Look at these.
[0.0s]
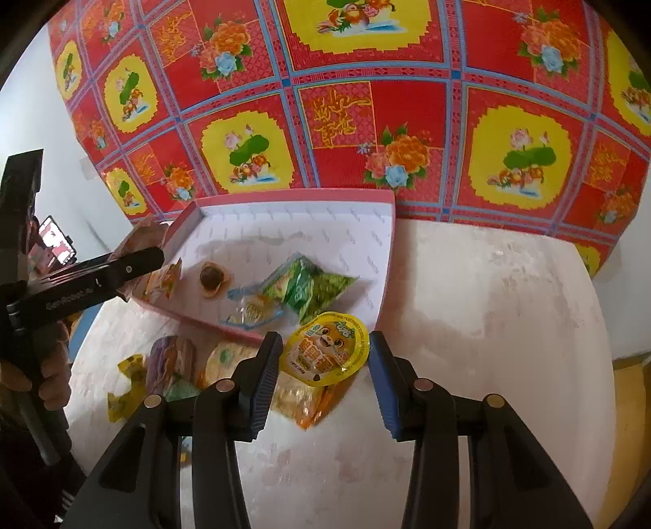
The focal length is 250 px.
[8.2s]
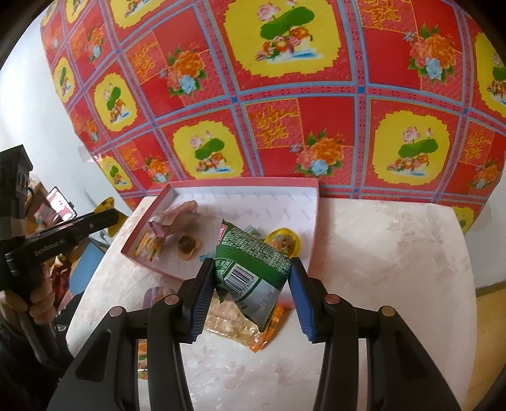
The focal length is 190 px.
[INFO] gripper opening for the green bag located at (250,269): 4.4 cm
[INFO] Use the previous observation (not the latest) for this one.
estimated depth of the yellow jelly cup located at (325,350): 11.2 cm
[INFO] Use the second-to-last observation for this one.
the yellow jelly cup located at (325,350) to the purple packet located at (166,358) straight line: 15.8 cm
